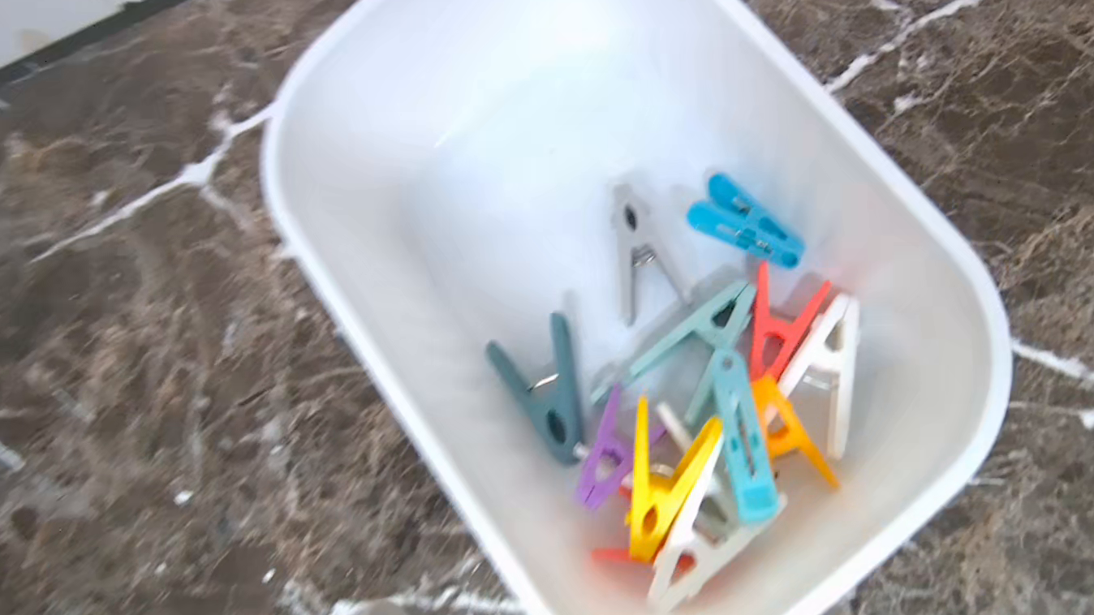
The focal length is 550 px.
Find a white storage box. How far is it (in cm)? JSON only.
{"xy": [549, 62], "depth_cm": 25.1}
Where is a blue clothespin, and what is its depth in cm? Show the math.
Position in the image: (728, 217)
Edges: (708, 201), (800, 260)
Span in the image = sqrt((800 - 708)^2 + (260 - 201)^2) = 109 px
Physical span: about 4.4 cm
Distance = focal length * physical span / span in the image = 550 * 4.4 / 109 = 22.2 cm
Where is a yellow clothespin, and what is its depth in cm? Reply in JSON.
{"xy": [788, 436], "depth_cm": 20.2}
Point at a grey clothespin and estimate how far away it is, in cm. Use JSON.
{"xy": [642, 244], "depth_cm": 23.9}
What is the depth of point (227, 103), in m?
0.28
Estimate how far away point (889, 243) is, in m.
0.18
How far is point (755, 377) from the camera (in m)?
0.21
